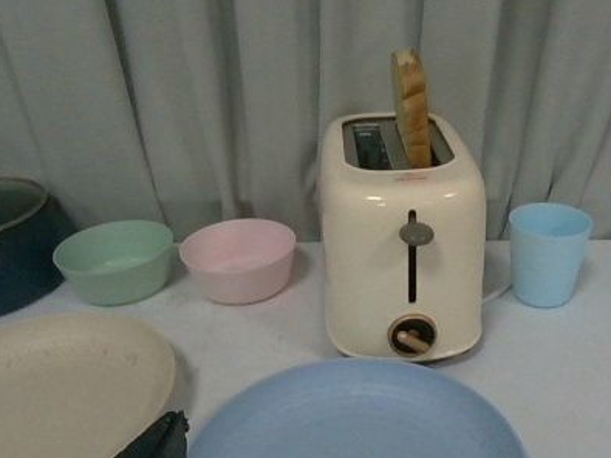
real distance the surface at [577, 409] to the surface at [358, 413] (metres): 0.173
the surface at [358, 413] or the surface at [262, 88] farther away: surface at [262, 88]
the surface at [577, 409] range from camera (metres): 0.454
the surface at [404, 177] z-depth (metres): 0.465
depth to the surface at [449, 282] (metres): 0.474
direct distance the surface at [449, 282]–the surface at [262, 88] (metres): 0.279
